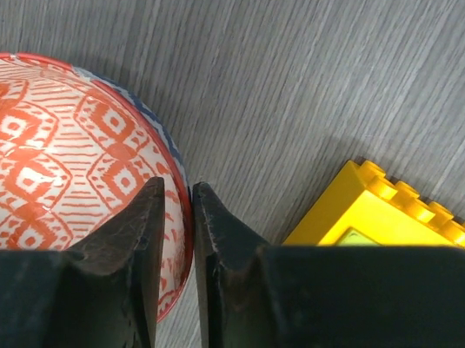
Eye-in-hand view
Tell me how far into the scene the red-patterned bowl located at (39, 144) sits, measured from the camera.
6.3 inches
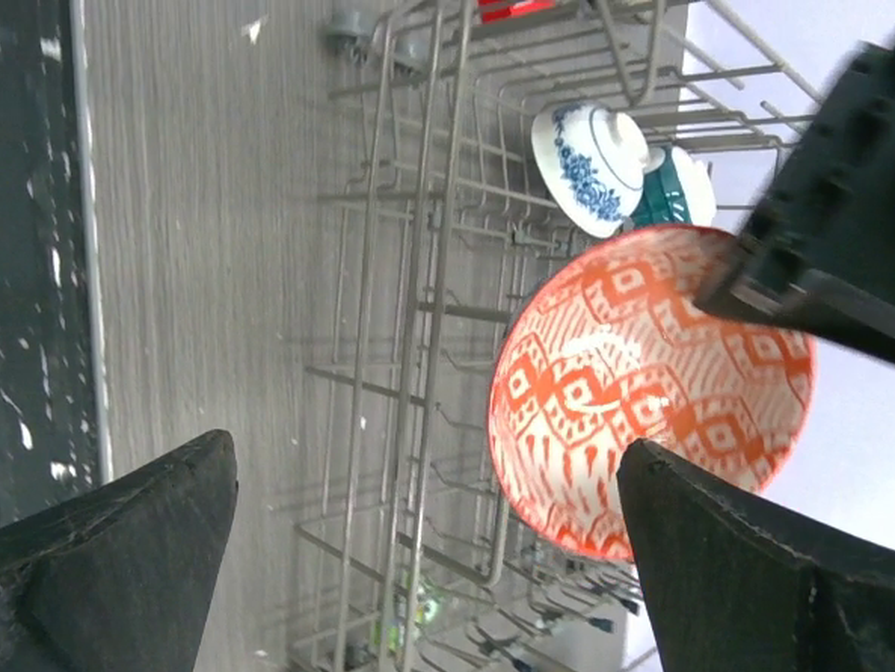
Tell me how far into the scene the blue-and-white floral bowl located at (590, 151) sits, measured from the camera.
19.9 inches
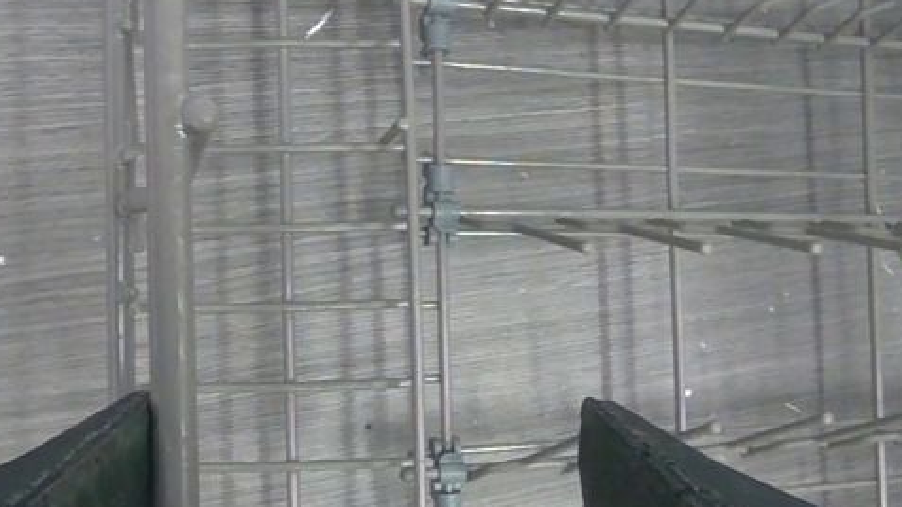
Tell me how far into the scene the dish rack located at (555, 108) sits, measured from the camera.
14.9 inches
